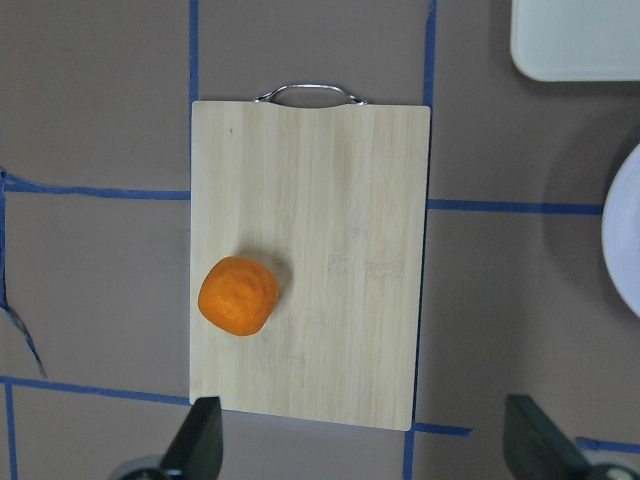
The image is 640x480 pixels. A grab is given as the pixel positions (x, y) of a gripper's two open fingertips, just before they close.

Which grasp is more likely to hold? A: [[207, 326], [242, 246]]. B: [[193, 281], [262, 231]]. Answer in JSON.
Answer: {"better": "A", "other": "slips"}

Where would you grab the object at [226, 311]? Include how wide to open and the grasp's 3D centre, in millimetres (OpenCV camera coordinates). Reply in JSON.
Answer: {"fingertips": [[214, 256], [266, 332]], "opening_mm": 90, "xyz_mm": [-80, 51, 450]}

